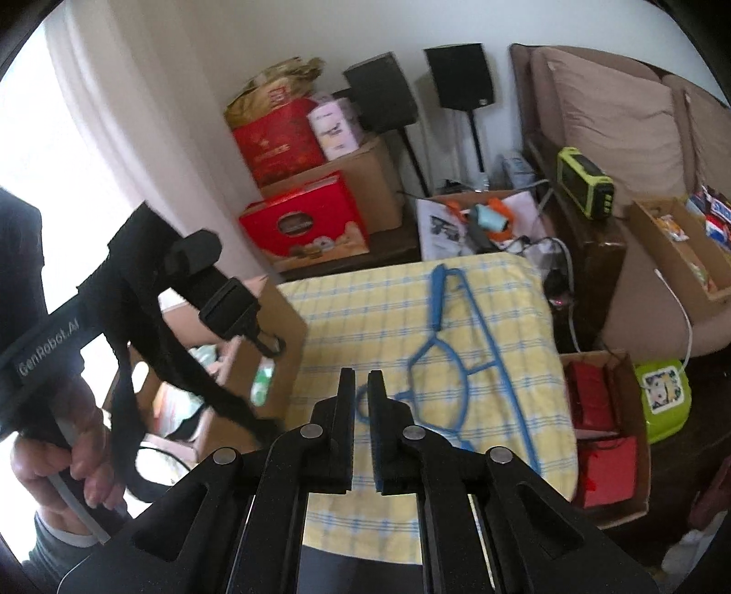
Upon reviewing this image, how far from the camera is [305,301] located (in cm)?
47.3

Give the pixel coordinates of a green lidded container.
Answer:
(663, 393)

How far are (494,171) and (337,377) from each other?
3.479ft

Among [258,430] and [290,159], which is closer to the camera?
[258,430]

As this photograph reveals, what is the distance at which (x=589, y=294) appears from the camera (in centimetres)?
40.5

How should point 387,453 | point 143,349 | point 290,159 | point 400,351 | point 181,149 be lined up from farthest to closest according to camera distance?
point 290,159, point 181,149, point 400,351, point 143,349, point 387,453

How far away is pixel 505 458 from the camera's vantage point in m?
0.062

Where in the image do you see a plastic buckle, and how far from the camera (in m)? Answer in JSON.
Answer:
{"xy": [231, 306], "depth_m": 0.143}

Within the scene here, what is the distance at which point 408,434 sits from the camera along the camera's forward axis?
7.6 centimetres

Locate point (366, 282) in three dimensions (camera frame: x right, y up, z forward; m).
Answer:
(0.013, 0.033, 0.451)

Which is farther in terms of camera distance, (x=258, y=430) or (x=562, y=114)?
(x=562, y=114)

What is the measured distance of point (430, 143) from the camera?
942 millimetres

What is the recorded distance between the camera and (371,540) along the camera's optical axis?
0.199 metres

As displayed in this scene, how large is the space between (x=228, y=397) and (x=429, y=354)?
0.759 ft

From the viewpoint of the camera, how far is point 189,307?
41.8cm

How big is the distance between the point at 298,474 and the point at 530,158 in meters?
1.066

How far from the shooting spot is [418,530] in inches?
7.62

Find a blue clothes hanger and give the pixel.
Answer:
(462,361)

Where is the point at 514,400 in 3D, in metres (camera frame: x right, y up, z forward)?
(0.147, -0.091, 0.224)

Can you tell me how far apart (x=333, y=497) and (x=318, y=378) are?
0.523ft
